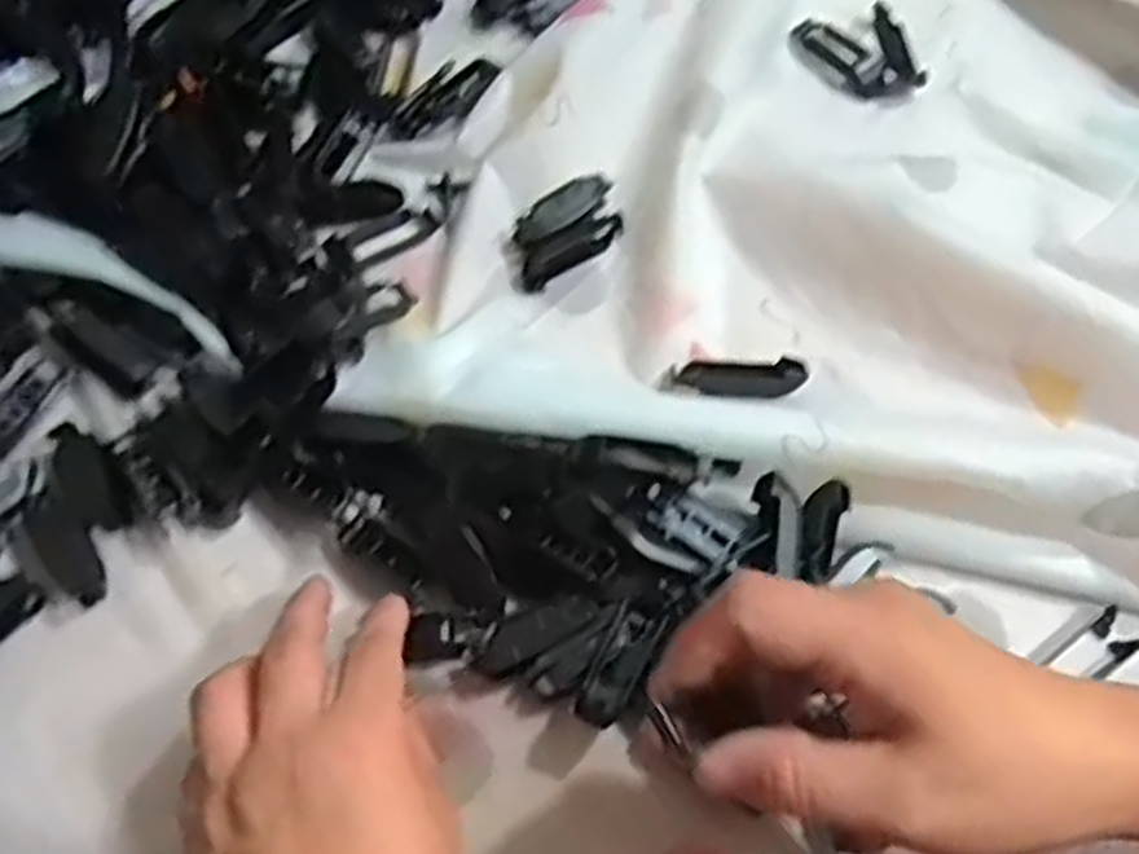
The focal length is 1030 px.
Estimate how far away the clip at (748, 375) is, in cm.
44.0
